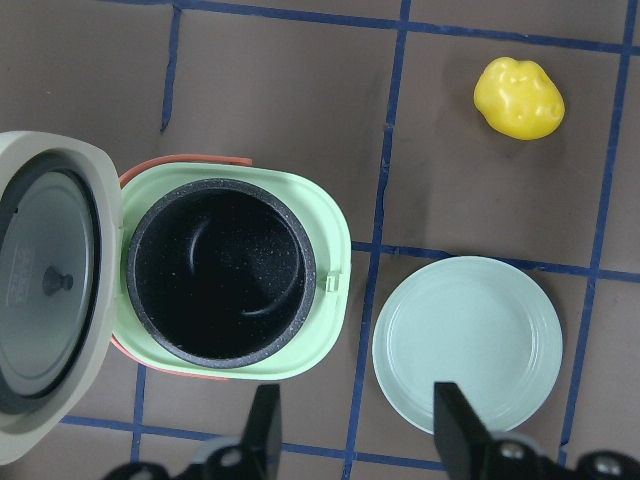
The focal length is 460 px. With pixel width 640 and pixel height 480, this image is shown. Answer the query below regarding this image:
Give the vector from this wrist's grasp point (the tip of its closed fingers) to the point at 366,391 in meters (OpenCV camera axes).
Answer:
(0.035, 0.115, 0.364)

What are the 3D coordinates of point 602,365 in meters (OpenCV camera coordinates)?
(0.308, 0.143, 0.512)

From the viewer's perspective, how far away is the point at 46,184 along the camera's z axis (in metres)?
0.259

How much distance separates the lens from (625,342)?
0.510 metres

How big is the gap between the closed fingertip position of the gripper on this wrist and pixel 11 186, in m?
0.190

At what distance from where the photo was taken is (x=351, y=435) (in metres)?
0.528

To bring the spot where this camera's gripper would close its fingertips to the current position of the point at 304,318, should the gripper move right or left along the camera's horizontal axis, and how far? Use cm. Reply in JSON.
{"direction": "left", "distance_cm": 2.7}

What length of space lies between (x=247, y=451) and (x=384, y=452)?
467 millimetres

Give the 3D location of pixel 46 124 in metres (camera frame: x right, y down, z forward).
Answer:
(-0.312, -0.125, 0.513)

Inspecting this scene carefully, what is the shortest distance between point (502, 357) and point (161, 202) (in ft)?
1.285

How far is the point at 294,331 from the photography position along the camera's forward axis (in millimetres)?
347

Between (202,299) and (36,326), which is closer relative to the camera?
(36,326)

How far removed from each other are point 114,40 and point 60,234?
0.317 metres

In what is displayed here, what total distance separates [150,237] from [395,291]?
254mm

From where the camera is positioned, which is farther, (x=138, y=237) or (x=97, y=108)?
(x=97, y=108)

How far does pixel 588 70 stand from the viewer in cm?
49.0

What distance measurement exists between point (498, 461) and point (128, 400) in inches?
20.44

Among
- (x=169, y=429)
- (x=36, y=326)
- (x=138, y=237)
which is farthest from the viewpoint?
(x=169, y=429)

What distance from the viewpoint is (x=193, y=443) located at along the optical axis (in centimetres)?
53.4

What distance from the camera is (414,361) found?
510mm

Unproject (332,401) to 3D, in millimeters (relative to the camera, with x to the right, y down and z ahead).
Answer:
(7, 187, 526)

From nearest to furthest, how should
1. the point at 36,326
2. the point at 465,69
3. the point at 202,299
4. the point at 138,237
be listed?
the point at 36,326 → the point at 138,237 → the point at 202,299 → the point at 465,69

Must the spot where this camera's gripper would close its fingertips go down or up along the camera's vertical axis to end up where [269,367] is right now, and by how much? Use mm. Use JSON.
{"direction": "down", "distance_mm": 44}

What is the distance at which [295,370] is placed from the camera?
0.365 metres

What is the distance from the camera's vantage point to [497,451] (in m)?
0.110

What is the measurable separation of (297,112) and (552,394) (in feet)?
1.389

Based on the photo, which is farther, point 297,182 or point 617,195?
point 617,195
